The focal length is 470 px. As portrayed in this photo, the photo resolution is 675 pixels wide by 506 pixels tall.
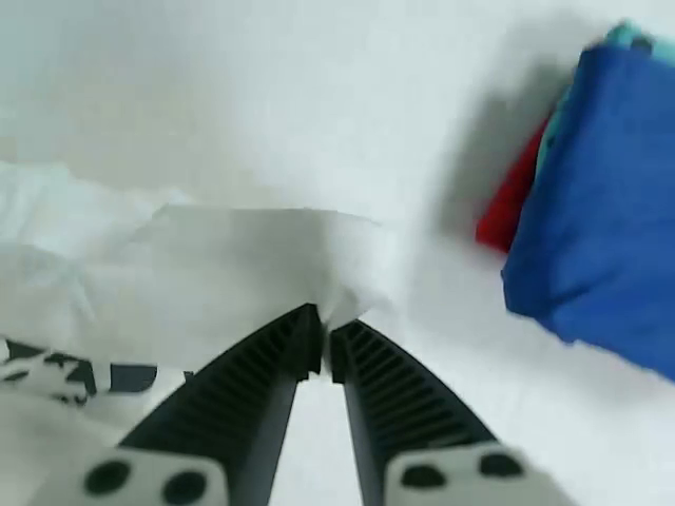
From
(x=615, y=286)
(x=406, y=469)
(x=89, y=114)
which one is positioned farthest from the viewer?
(x=89, y=114)

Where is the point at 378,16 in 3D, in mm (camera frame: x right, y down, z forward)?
(16, -126, 253)

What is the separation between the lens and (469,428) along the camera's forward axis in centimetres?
8.8

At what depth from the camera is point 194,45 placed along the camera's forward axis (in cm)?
24.9

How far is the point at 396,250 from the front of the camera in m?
0.261

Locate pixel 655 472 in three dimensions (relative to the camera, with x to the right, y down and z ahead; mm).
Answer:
(182, 130, 281)

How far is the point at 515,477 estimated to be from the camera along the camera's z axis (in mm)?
74

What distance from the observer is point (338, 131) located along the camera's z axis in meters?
0.255

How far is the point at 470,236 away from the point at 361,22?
0.129 meters

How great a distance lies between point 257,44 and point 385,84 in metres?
0.070

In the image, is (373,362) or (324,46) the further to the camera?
(324,46)

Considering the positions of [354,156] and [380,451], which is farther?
[354,156]

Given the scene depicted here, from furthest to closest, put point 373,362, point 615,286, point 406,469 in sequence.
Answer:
1. point 615,286
2. point 373,362
3. point 406,469

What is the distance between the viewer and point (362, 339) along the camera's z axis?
0.403ft

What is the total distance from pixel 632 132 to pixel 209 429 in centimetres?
20.5

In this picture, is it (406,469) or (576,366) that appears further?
(576,366)

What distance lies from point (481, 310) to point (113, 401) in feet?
0.661

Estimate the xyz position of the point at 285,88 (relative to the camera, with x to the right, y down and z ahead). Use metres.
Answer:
(-0.034, -0.088, 0.252)

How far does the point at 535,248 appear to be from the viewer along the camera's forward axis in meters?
0.204

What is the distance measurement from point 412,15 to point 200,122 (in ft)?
0.414

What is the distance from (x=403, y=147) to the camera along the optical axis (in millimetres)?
258

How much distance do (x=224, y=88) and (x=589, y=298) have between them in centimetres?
20.2

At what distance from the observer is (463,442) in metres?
0.084
